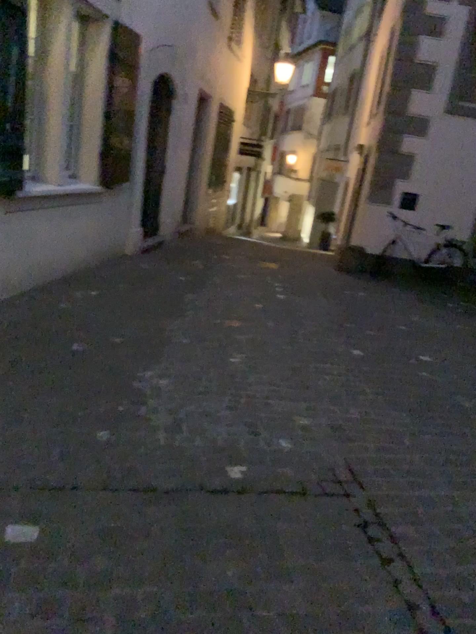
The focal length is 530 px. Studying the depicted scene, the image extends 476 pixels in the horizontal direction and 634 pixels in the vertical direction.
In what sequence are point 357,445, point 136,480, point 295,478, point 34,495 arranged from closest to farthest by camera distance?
point 34,495
point 136,480
point 295,478
point 357,445

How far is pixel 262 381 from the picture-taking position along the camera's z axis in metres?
3.62

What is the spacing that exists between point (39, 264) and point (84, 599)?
3.71 meters

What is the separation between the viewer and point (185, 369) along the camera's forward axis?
3602 mm

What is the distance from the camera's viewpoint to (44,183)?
4867mm

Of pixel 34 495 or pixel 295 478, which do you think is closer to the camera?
pixel 34 495

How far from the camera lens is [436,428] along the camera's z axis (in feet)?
10.5

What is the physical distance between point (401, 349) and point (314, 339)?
2.52 ft

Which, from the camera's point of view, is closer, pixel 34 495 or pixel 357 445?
pixel 34 495

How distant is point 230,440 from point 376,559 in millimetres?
952

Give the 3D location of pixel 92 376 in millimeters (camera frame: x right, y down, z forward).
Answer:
(-888, 406, 3240)

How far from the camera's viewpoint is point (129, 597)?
5.46 ft

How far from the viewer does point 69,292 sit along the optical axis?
4855 millimetres

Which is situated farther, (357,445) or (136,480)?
(357,445)

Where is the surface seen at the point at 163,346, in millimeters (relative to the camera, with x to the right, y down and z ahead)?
(-548, 274, 3955)

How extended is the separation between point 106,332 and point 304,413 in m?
1.70

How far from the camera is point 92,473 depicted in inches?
89.2

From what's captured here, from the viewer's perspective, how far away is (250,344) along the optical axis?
4.34 meters

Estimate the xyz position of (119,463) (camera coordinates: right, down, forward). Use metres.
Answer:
(-0.53, 0.69, 2.38)

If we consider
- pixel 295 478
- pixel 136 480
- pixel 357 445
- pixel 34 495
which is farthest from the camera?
pixel 357 445

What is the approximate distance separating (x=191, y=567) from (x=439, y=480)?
1.41 meters

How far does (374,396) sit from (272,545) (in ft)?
5.93

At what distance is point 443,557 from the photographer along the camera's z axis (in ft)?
6.90
